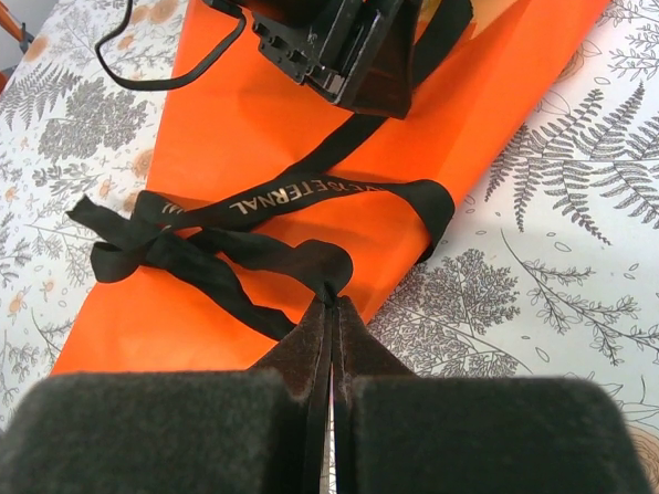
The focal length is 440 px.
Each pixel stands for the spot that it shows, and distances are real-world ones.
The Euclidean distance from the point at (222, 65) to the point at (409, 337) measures 23.5 centimetres.
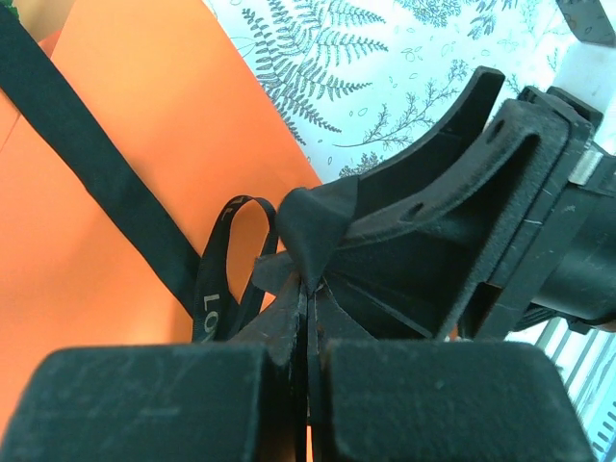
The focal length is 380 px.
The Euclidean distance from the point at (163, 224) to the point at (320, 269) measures 10.8 centimetres.
